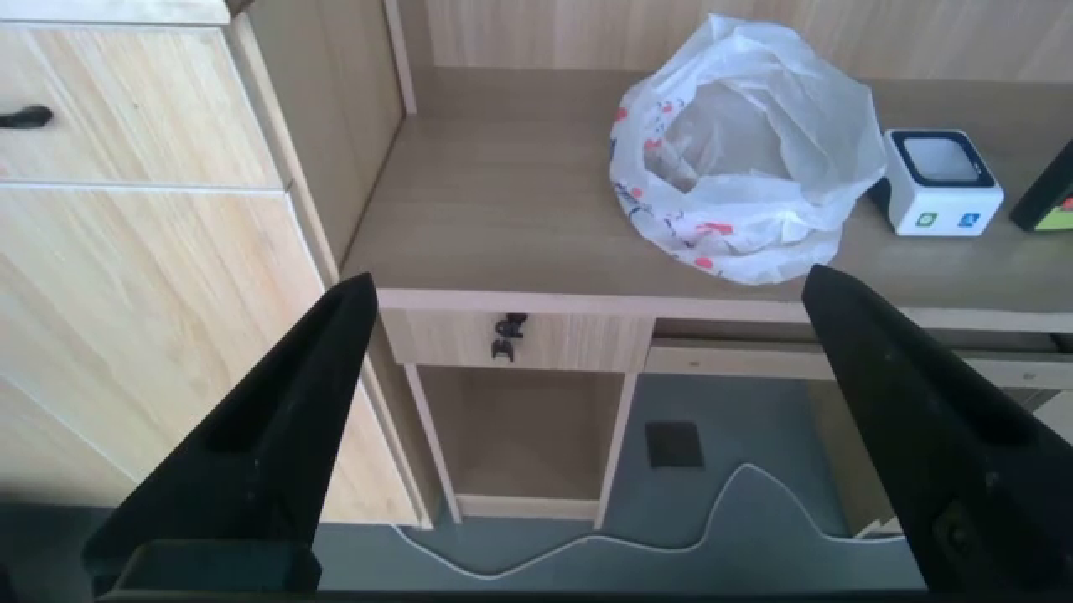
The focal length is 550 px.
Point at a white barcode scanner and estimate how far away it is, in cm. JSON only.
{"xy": [943, 180], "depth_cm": 57.3}
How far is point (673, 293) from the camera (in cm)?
53.2
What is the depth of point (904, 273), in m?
0.56
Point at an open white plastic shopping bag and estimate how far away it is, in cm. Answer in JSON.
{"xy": [748, 143], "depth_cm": 67.4}
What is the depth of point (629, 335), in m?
0.59
